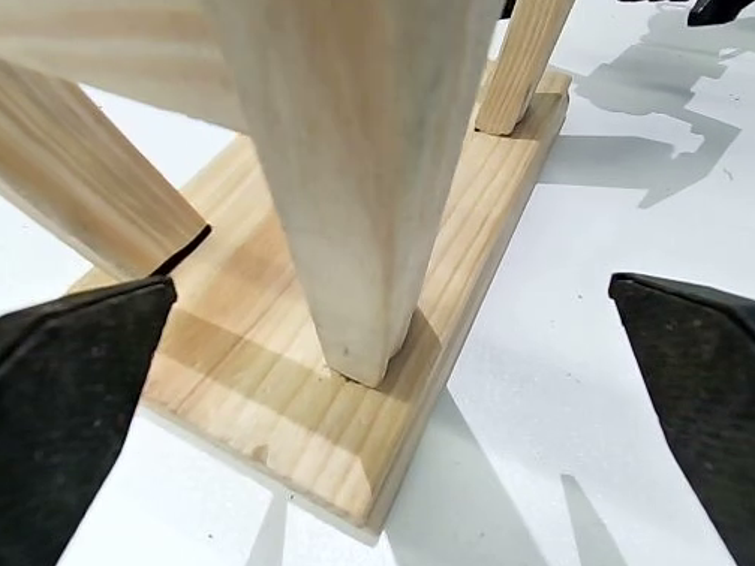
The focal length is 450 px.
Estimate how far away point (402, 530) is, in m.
0.139
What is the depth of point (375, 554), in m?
0.135
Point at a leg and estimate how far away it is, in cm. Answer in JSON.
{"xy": [26, 129], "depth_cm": 12.2}
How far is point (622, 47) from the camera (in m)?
0.334
